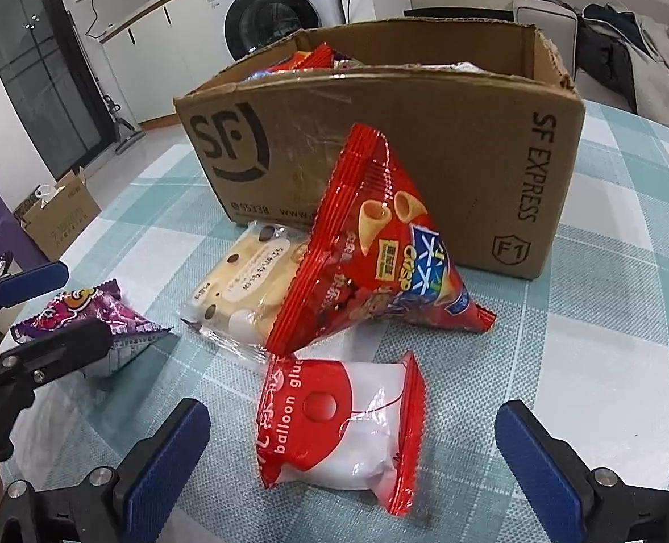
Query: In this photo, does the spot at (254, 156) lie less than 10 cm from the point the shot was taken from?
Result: no
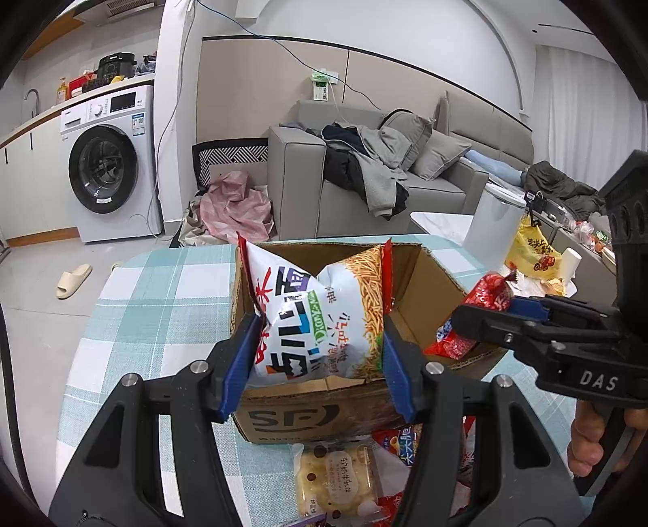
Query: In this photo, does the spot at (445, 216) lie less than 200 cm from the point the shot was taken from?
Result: yes
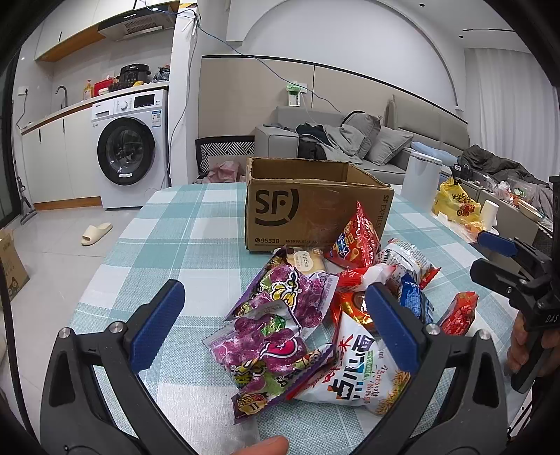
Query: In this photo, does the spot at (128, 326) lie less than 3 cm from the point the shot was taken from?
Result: no
